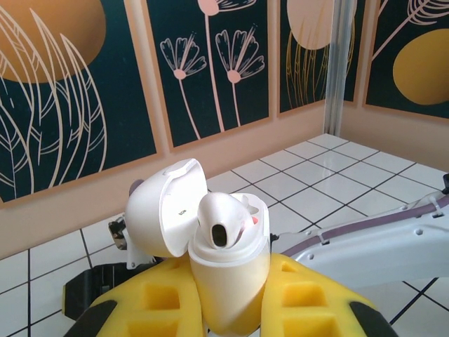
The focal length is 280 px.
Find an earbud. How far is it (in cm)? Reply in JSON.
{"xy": [223, 217], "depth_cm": 7.0}
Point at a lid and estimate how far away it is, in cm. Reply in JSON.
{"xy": [161, 212], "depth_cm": 7.0}
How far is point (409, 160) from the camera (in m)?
0.739
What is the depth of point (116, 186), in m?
0.627
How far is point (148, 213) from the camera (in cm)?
7.0
